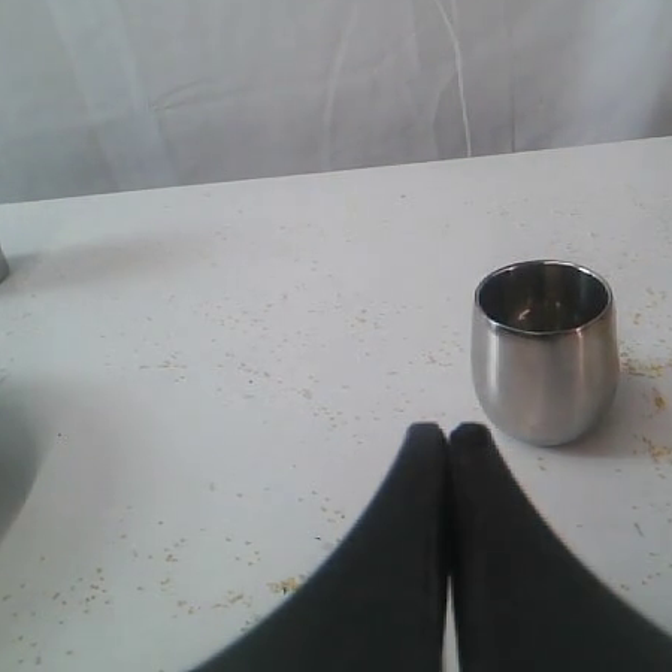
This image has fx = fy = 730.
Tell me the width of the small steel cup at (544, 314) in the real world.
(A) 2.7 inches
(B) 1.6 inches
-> A
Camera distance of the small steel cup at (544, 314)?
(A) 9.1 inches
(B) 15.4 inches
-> B
